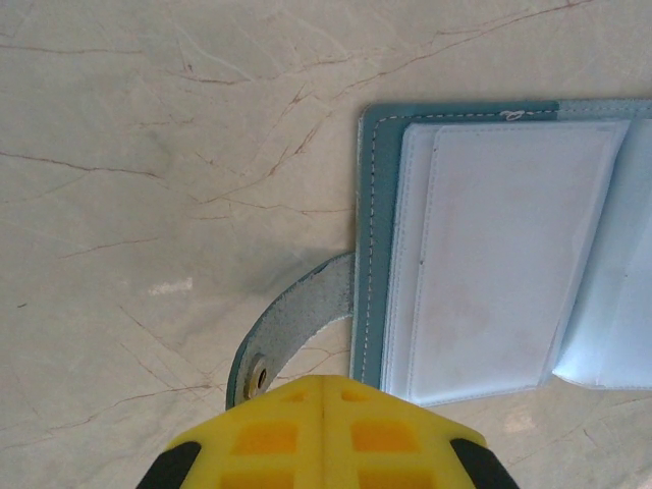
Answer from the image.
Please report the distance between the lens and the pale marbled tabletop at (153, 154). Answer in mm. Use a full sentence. In this image, the depth of the pale marbled tabletop at (153, 154) is roughly 94 mm.
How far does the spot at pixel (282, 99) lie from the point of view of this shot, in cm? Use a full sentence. From the viewpoint of this photo, the spot at pixel (282, 99) is 9.6 cm away.
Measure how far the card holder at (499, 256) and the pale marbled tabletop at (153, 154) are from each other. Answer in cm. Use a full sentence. Between the card holder at (499, 256) and the pale marbled tabletop at (153, 154), the distance is 9.9 cm.
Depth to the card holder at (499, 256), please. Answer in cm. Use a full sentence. The z-distance from the camera to the card holder at (499, 256) is 11.8 cm.
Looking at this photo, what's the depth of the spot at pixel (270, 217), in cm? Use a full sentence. The distance from the camera to the spot at pixel (270, 217) is 10.8 cm.
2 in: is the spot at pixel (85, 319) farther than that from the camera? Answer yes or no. yes
